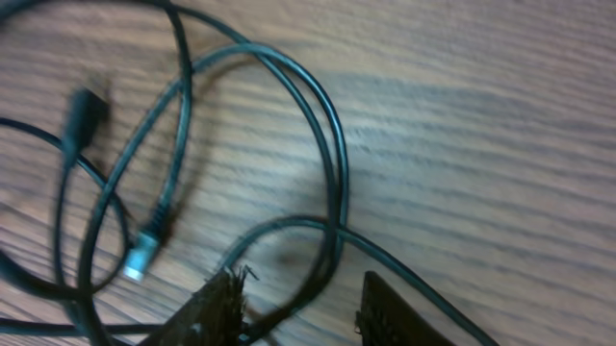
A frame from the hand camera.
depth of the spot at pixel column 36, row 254 15.4 cm
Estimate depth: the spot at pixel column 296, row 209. 14.5 cm
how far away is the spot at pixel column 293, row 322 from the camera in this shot 14.0 cm
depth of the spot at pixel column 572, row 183 13.5 cm
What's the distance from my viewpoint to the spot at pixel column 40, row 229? 15.5 cm
